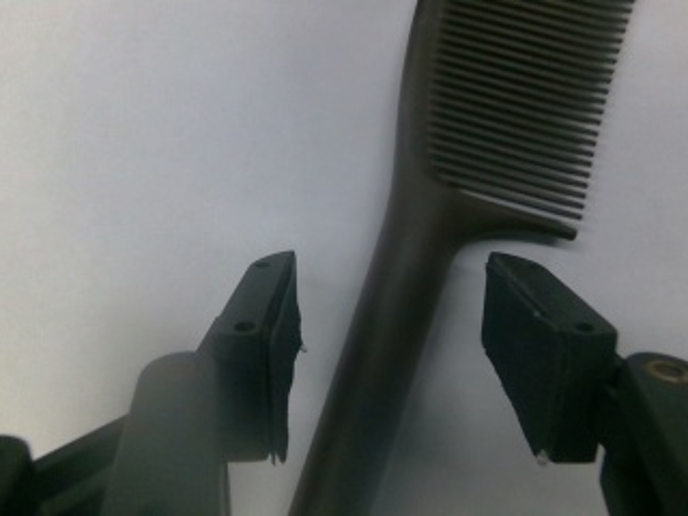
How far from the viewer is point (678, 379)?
62mm

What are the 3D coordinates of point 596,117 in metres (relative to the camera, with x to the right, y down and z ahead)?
(0.062, -0.035, 0.114)

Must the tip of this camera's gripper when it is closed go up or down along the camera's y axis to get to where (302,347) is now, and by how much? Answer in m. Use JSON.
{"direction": "down", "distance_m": 0.018}

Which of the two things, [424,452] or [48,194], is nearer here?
[424,452]

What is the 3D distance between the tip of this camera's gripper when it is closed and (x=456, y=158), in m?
0.04

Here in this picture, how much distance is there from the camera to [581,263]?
0.377 feet

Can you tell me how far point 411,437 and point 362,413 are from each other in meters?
0.02

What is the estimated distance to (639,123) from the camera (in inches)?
4.44

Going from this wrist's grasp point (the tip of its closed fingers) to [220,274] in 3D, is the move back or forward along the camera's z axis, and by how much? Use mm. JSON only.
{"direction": "forward", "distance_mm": 20}

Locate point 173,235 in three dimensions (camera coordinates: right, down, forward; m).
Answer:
(-0.049, -0.007, 0.136)

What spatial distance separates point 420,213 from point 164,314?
3.10 inches

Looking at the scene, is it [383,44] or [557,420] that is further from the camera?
[383,44]

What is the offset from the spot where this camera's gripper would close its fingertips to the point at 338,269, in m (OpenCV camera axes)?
(-0.012, -0.003, 0.014)

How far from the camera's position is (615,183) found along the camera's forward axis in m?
0.11

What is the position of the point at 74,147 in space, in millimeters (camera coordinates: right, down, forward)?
(-82, -34, 143)

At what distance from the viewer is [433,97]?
0.11 meters

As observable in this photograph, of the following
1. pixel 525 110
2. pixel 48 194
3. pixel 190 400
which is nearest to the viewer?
pixel 190 400

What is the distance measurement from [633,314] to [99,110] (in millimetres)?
158

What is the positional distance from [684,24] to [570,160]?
0.04 meters

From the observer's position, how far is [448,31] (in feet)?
0.38

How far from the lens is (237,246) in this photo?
0.433 ft

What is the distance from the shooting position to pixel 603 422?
0.07 metres

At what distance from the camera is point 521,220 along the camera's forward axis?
11.2 centimetres

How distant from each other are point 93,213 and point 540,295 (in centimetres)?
12.7

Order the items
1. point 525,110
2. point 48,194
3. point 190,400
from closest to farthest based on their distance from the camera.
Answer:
1. point 190,400
2. point 525,110
3. point 48,194

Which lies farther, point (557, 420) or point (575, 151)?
point (575, 151)

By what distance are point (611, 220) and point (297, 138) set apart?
0.08 m
